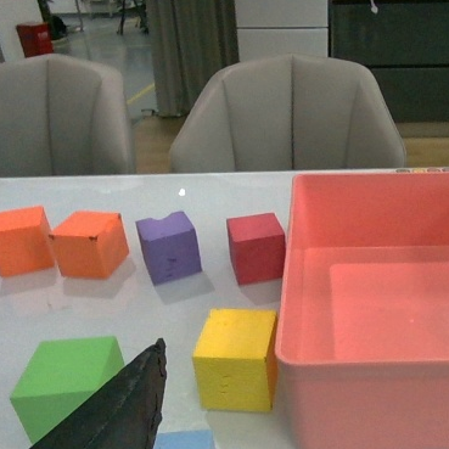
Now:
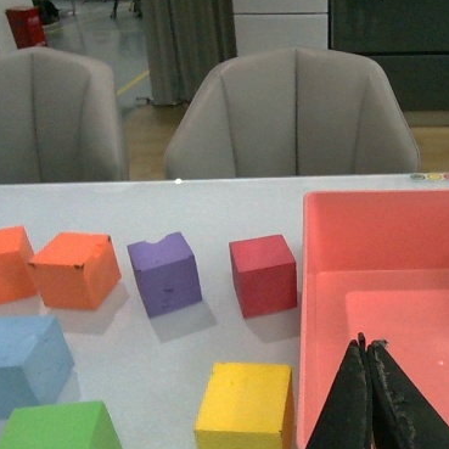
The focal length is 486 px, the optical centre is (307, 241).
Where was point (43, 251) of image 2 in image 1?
[60, 226]
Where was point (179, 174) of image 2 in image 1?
[183, 169]
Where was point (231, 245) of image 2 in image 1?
[228, 221]
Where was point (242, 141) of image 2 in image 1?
[242, 141]
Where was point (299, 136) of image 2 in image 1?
[295, 136]
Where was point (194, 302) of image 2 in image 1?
[194, 272]
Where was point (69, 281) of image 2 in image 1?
[84, 252]
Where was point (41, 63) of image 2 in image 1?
[56, 69]
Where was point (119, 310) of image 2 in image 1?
[127, 279]
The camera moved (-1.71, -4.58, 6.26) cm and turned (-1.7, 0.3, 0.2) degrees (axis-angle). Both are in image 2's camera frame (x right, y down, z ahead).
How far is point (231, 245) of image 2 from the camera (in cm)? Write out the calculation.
In image 1: (228, 221)
Lens distortion: small
Without the rotation = (228, 221) rotated by (1.7, -0.3, -0.2) degrees = (225, 207)
Shift in y = 207 - 245 = -38 px
Pixels from centre = 207 - 241 = -34 px
Depth = (focal length × move down - pixels from centre × move ahead) / shift = (486 × (-4.58) - (-34) × 6.26) / (-38) = (-2225.88 - (-212.84)) / (-38) = -2013.04 / (-38) = 53.0 cm
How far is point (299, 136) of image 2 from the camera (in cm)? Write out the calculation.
In image 1: (295, 136)
Lens distortion: small
Without the rotation = (295, 136) rotated by (1.7, -0.3, -0.2) degrees = (292, 121)
Shift in y = 121 - 136 = -15 px
Pixels from centre = 121 - 241 = -120 px
Depth = (focal length × move down - pixels from centre × move ahead) / shift = (486 × (-4.58) - (-120) × 6.26) / (-15) = (-2225.88 - (-751.2)) / (-15) = -1474.68 / (-15) = 98.3 cm
